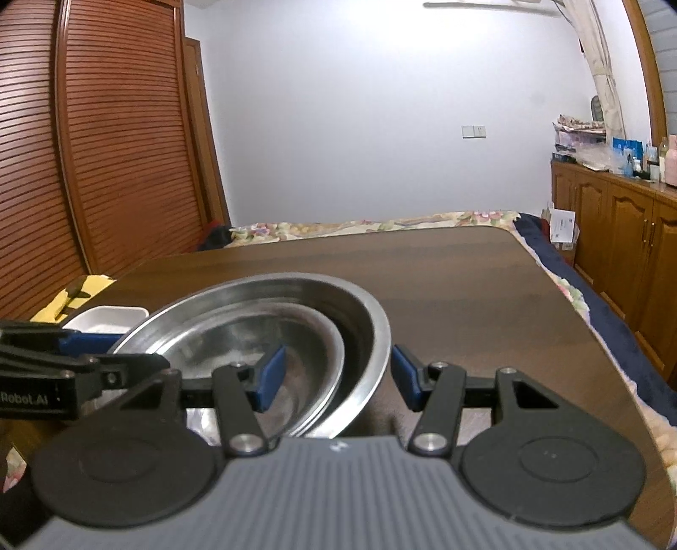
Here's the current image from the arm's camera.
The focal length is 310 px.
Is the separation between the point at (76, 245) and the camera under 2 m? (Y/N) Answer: Y.
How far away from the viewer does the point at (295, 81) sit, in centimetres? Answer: 178.8 cm.
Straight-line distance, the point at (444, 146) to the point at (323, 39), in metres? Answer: 1.086 m.
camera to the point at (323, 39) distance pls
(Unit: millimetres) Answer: 1626 mm.
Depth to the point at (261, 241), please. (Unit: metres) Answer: 1.354 m.
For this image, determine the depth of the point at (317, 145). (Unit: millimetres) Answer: 1962 mm.
